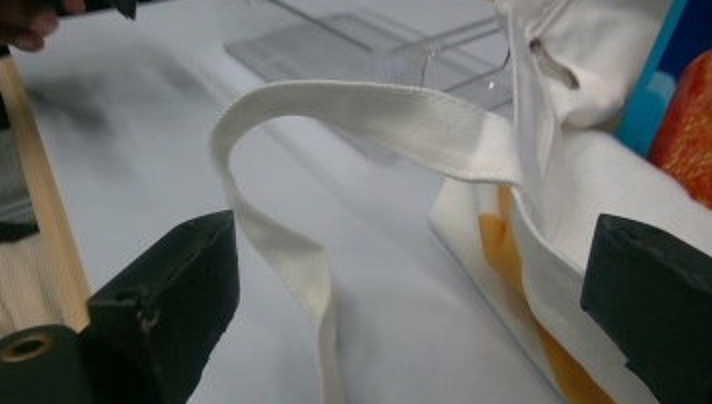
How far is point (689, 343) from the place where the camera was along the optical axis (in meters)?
0.065

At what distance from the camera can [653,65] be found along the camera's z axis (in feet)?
0.631

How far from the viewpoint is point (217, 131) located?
0.486ft

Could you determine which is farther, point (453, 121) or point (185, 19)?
point (185, 19)

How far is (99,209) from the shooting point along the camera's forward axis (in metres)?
0.273

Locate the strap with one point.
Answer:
(345,127)

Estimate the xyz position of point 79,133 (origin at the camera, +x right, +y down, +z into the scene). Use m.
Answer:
(-0.213, -0.053, 0.340)

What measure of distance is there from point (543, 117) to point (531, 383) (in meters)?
0.109

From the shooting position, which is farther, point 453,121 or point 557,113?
point 557,113

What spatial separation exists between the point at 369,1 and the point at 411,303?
0.455 meters

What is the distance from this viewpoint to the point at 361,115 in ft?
0.455

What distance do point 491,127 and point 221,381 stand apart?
149mm

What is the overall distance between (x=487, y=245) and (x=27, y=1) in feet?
1.160

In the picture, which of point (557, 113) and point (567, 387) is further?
point (557, 113)

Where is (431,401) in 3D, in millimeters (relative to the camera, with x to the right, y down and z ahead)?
(31, 81, 173)

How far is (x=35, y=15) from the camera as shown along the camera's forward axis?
12.48 inches

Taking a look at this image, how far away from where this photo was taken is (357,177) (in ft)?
0.943

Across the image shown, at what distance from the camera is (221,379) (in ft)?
0.606
